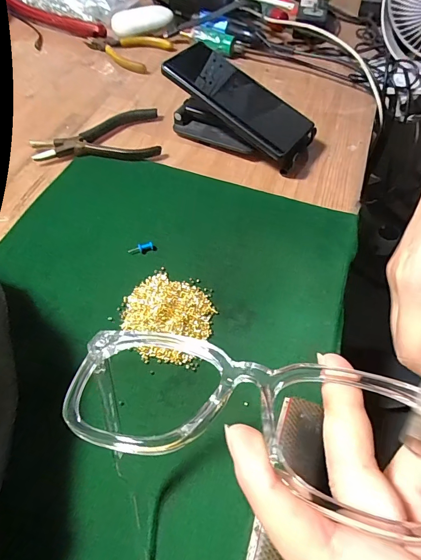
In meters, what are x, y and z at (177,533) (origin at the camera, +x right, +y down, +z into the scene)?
(-0.020, 0.154, 0.218)

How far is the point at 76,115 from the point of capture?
17.42 inches

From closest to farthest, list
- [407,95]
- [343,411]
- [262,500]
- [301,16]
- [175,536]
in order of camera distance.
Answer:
[262,500]
[343,411]
[175,536]
[407,95]
[301,16]

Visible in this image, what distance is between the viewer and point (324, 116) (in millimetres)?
455

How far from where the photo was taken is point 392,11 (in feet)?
1.508

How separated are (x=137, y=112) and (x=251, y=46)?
0.215 metres

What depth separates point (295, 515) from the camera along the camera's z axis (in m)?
0.094

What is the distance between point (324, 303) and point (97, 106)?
37.1 centimetres

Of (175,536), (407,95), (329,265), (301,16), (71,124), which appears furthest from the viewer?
(301,16)

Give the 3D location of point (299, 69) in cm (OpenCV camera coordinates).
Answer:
(12.5, -29.6, 50.5)

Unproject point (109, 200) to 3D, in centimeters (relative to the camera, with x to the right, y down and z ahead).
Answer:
(-10.4, -8.2, 37.1)

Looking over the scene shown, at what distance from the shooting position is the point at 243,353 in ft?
0.924

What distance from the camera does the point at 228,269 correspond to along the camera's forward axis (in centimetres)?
32.2

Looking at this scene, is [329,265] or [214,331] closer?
[214,331]

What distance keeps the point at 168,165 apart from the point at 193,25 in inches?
10.86

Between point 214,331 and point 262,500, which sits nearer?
point 262,500

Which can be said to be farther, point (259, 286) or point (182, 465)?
point (259, 286)

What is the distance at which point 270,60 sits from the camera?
1.687 feet

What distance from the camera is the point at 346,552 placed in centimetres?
8.8

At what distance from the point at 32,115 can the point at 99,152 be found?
0.142m

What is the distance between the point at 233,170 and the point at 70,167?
7.06 inches

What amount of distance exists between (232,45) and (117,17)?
0.602ft

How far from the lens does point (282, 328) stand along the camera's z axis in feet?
0.957
